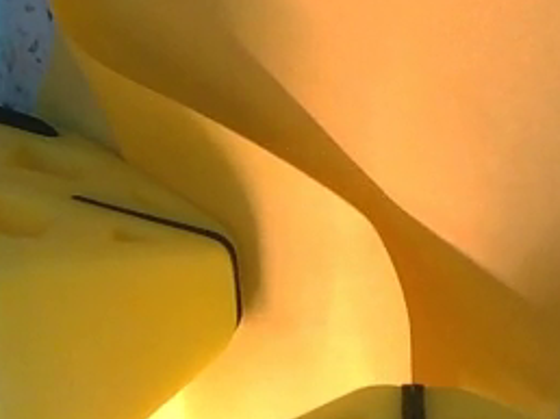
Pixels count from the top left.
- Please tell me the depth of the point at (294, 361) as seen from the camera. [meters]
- The point at (294, 361) sits about 0.119 meters away.
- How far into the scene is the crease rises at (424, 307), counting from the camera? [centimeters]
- Close to 10.4 centimeters.
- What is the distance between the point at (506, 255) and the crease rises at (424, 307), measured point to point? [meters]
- It comes to 0.014 meters.
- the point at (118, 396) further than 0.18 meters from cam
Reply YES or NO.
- NO
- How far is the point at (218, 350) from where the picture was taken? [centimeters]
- That's 11.9 centimeters.
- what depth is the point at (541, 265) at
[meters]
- I'd estimate 0.093 meters.
